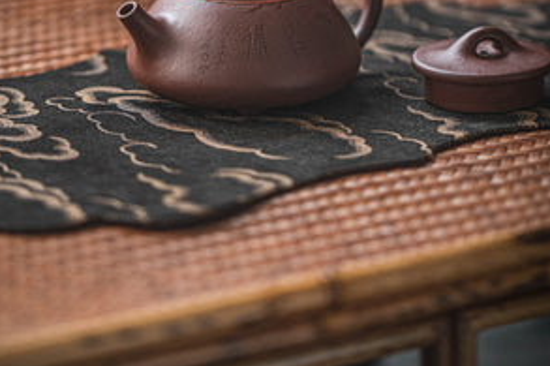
Range to the purple clay teapot near (250, 38)?
a) 54 inches
b) 35 inches
b) 35 inches
depth of the teapot lid near (483, 72)
a) 114 inches
b) 36 inches
c) 20 inches
d) 64 inches
b) 36 inches
Can you tell me which is farther away, the spot at pixel (162, 72) or the spot at pixel (383, 254)?
a) the spot at pixel (162, 72)
b) the spot at pixel (383, 254)
a) the spot at pixel (162, 72)
distance from camera to the spot at pixel (12, 171)?
a) 21 inches
b) 34 inches
c) 55 inches
b) 34 inches
